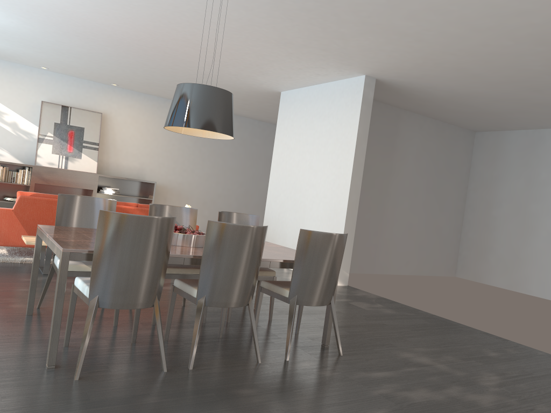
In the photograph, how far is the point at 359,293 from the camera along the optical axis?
6692mm

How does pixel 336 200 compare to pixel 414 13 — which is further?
pixel 336 200

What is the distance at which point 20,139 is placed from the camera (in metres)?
9.73

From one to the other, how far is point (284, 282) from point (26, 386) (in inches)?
81.2

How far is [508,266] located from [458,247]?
1160 mm

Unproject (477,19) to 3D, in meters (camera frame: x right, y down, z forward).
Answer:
(1.96, -1.77, 4.62)

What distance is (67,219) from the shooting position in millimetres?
3998

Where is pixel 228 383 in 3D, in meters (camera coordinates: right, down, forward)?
(-0.29, 1.11, 2.94)

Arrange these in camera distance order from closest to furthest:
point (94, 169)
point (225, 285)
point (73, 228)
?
point (225, 285) < point (73, 228) < point (94, 169)

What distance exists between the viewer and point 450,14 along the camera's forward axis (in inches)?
181

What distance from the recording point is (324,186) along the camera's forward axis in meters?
7.57

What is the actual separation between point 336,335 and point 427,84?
468 cm

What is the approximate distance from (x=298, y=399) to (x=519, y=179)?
8156mm

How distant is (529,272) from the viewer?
8985 mm

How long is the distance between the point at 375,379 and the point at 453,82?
4915mm

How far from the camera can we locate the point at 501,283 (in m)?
9.42

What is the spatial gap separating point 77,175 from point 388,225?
631cm

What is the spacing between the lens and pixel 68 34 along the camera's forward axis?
7010mm

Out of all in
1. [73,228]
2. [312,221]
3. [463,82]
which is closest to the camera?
[73,228]

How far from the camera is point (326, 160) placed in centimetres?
758

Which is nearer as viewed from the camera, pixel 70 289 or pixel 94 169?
pixel 70 289

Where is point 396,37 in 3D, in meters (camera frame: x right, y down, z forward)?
(1.36, -1.86, 5.38)

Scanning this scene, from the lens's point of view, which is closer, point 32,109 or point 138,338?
point 138,338
